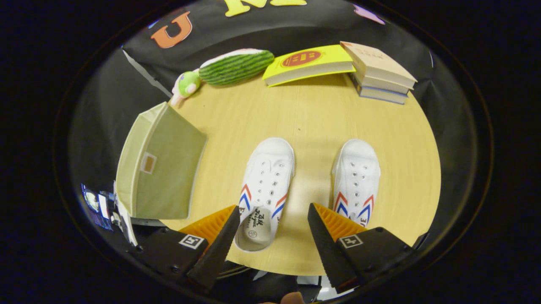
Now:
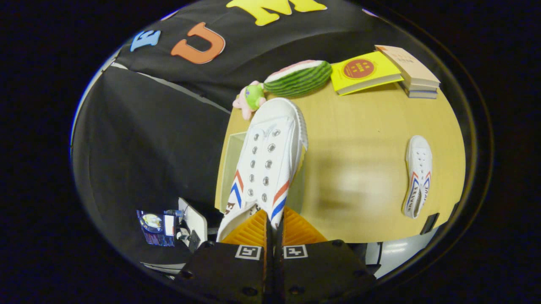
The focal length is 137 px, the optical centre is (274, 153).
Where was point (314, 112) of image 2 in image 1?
[232, 104]
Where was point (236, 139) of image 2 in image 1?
[147, 122]
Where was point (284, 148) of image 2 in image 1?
moved
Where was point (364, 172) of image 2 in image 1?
hidden
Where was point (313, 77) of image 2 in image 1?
[242, 63]
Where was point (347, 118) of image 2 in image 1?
[263, 111]
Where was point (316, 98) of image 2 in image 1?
[241, 89]
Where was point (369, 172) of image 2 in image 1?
hidden
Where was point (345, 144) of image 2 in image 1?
[246, 141]
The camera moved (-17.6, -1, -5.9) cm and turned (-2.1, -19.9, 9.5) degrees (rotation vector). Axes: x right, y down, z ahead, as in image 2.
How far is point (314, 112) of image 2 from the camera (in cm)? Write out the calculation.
In image 1: (232, 104)
Lens distortion: too large to triangulate
Estimated depth ≈ 47.1 cm
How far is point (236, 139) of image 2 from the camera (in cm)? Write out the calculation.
In image 1: (147, 122)
Lens distortion: too large to triangulate
Estimated depth ≈ 45.8 cm
